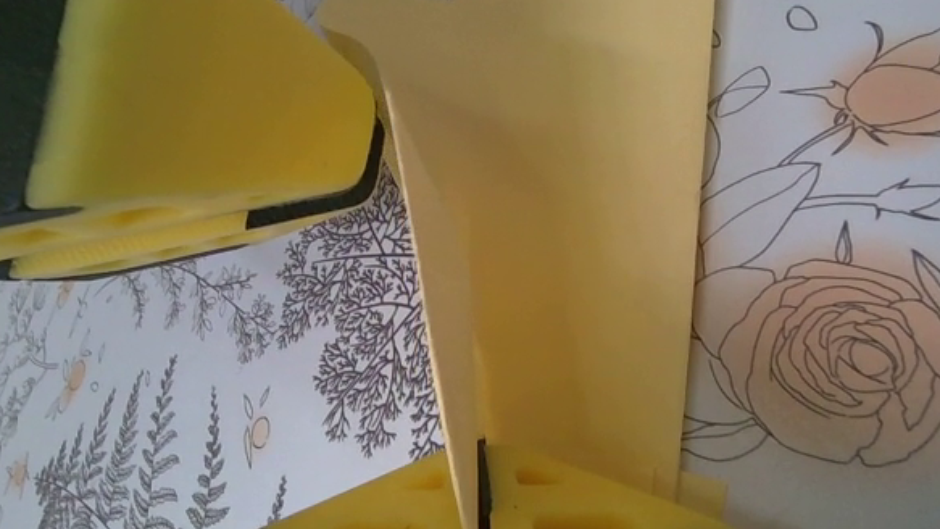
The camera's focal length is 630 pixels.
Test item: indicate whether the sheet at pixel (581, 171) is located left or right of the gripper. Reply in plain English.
Confirmed: right.

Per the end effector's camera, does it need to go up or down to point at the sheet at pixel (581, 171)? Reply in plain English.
Up from the camera's view.

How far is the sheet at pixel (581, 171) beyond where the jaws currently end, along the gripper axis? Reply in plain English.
Looks like 39 mm.

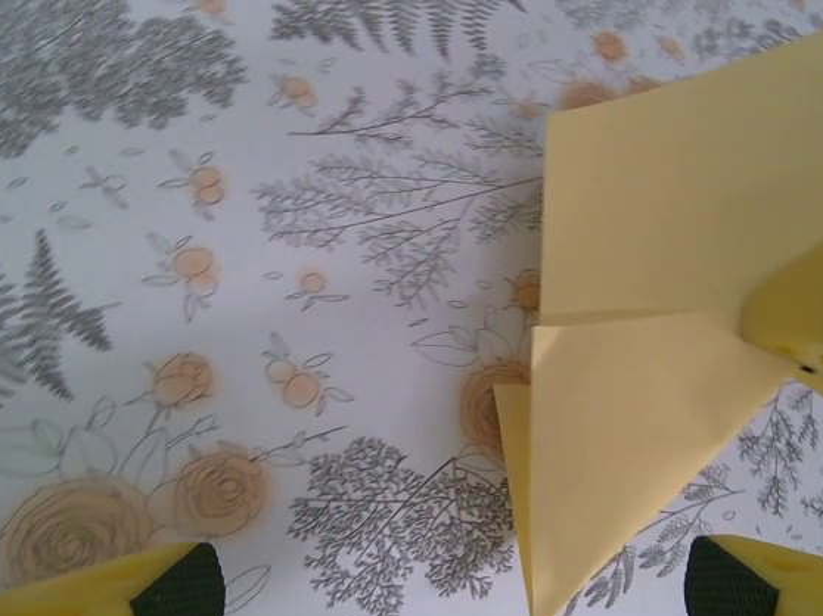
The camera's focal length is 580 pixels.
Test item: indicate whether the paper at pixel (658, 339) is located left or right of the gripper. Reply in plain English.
Confirmed: right.

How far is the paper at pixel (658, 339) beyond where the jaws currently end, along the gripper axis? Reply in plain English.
Looks like 88 mm.

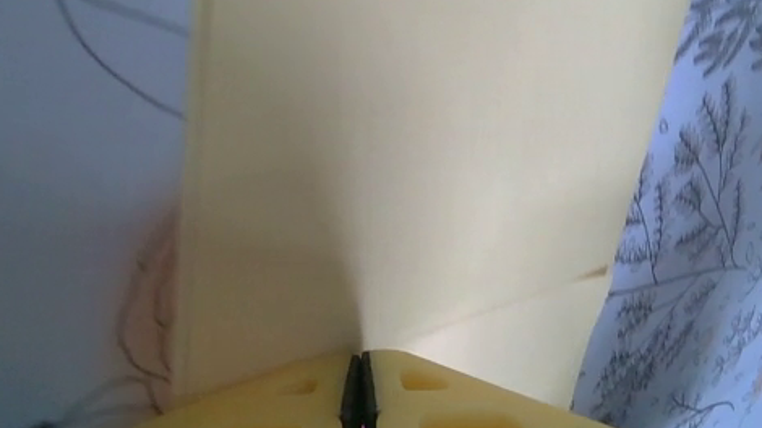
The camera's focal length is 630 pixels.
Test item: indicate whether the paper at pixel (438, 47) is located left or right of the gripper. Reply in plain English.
Confirmed: right.

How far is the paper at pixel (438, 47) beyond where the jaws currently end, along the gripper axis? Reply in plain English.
Looks like 12 mm.

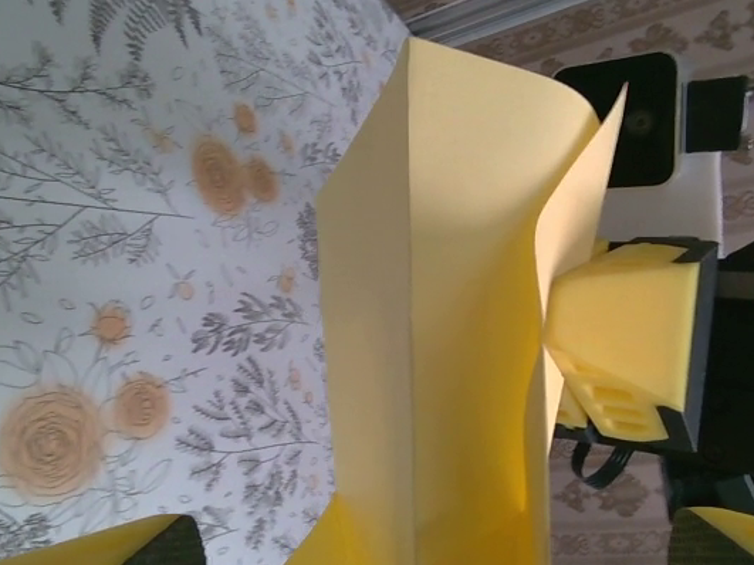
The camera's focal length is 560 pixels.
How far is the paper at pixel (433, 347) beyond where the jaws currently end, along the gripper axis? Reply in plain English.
Looks like 16 mm.

